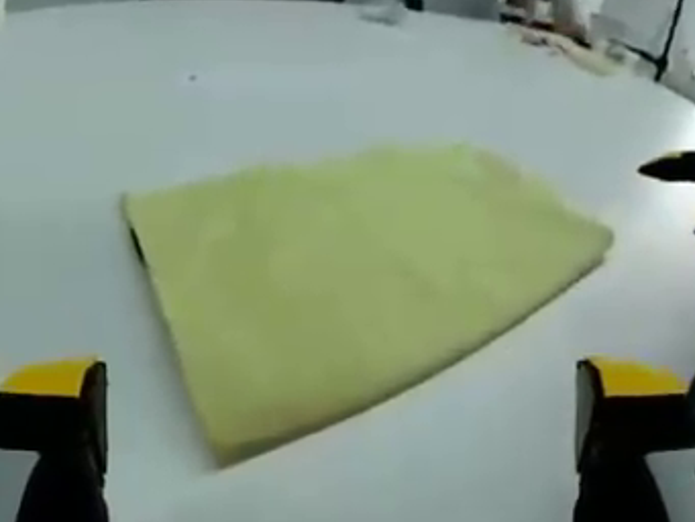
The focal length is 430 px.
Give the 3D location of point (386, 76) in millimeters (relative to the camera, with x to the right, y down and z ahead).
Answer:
(62, -285, 628)

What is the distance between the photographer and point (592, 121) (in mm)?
685

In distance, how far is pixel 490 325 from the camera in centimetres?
27.5

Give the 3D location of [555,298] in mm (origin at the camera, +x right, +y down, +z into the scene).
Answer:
(158, 35, 306)

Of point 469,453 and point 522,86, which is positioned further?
point 522,86

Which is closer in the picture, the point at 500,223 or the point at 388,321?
the point at 388,321

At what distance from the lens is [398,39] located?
0.85m

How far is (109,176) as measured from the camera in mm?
313

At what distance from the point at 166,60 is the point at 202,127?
0.23 m

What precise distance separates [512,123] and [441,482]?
0.53m

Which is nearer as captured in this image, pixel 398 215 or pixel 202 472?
pixel 202 472

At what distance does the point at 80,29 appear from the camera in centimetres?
59.3

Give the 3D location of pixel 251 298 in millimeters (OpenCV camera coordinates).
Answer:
(-57, 24, 255)

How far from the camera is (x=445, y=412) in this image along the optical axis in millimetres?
224

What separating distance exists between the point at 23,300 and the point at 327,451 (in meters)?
0.19

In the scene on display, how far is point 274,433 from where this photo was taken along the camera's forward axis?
19.7cm

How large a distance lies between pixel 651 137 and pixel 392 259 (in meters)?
0.76

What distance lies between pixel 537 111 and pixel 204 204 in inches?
23.22

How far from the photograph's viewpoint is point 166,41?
588 mm

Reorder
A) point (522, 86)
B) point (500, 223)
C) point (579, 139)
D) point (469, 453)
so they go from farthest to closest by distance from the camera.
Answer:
point (522, 86), point (579, 139), point (500, 223), point (469, 453)

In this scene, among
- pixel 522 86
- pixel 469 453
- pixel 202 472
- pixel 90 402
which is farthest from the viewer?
pixel 522 86

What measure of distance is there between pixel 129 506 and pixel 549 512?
0.20 meters

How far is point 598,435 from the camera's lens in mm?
78
